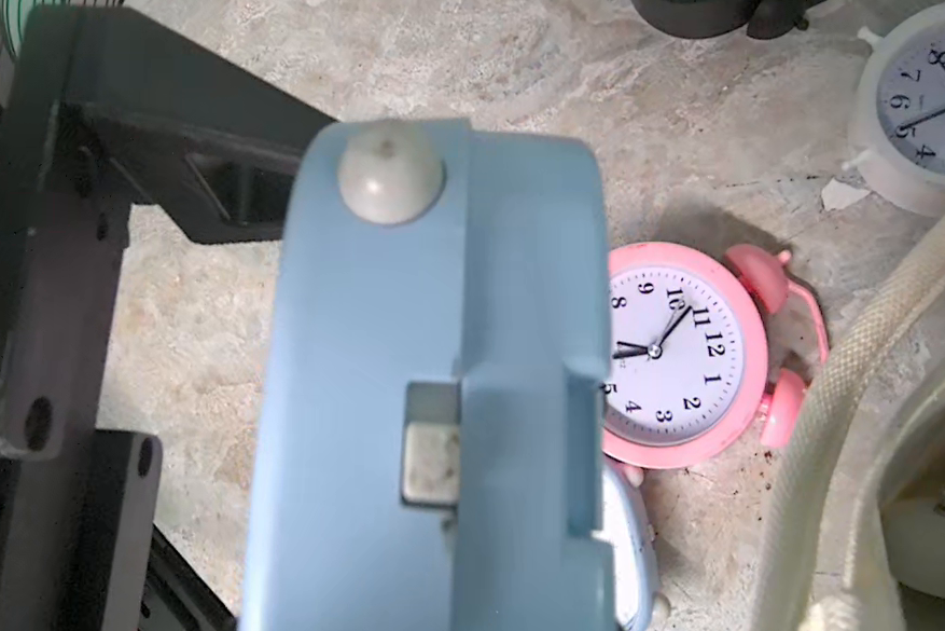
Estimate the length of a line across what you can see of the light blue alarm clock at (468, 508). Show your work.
Physical size ≈ 3.8 cm
Opposite edges: (251, 503), (598, 511)
Apparent size = √((598 - 251)² + (511 - 503)²) = 347 px
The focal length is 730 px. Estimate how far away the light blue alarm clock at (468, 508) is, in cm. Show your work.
Depth = focal length · physical size / apparent size = 730 · 3.8 / 347 = 8.0 cm
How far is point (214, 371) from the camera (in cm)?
51.9
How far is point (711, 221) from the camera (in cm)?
39.5
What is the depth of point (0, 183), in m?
0.11
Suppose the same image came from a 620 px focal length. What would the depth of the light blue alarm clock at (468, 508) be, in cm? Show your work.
Depth = focal length · physical size / apparent size = 620 · 3.8 / 347 = 6.8 cm
